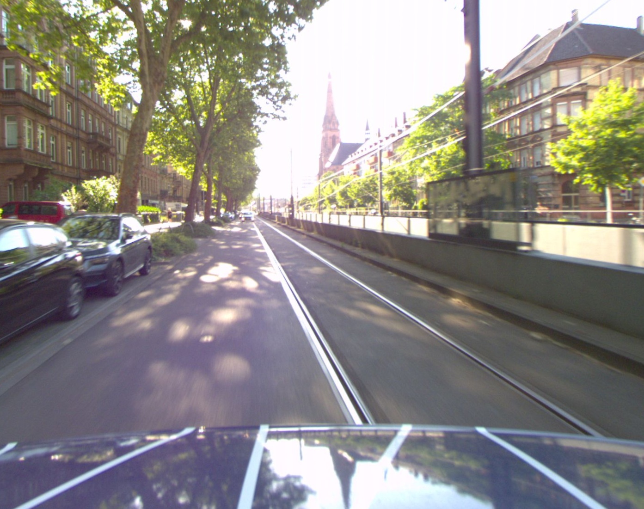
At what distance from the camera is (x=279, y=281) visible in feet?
33.6

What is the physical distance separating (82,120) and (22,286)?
39.9 m

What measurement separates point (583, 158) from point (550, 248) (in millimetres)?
13161

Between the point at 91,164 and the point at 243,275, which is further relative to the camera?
the point at 91,164

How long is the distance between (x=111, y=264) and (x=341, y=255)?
29.0 ft

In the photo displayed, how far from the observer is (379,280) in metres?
10.1

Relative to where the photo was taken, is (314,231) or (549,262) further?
(314,231)

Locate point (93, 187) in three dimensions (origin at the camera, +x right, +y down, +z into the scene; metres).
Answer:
(-16.03, -4.59, 27.21)

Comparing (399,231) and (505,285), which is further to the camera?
(399,231)

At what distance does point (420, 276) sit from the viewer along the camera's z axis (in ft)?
31.6

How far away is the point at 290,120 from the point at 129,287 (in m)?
22.9

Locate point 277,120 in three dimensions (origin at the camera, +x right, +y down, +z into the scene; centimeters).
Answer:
(-352, -1015, 3093)

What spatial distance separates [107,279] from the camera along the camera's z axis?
7.01m

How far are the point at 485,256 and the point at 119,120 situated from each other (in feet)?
171

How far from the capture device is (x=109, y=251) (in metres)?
7.37

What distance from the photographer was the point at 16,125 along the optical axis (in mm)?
23917

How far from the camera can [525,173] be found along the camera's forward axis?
49.2m

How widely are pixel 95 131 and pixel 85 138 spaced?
2.88m

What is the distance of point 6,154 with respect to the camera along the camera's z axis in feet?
78.7

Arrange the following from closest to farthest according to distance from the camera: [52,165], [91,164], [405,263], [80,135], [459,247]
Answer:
[459,247] → [405,263] → [52,165] → [80,135] → [91,164]

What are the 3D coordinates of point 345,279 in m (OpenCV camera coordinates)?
(0.48, 0.57, 10.38)

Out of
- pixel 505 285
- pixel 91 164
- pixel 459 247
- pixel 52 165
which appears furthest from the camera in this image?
pixel 91 164

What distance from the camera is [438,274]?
877cm
